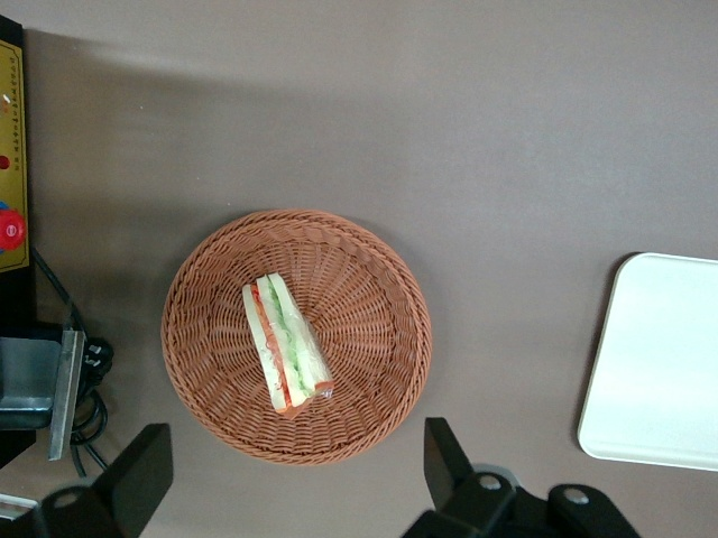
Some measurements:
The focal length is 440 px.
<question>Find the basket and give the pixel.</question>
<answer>x=370, y=281</answer>
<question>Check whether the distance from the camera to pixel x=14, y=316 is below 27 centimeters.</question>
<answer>no</answer>
